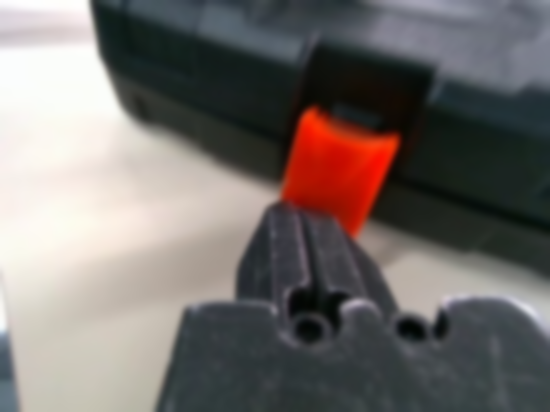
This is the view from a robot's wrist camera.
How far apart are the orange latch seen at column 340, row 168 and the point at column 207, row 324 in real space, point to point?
~5.3 cm
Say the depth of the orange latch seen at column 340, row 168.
~8.7 cm
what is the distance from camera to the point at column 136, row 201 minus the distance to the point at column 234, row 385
~8.7 cm
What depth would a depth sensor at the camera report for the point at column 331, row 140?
~8.5 cm
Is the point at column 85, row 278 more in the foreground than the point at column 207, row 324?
nope
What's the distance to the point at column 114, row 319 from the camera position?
~10.1 cm
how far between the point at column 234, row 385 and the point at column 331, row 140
~6.1 cm
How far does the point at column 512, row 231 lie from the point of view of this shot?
~10.5 cm
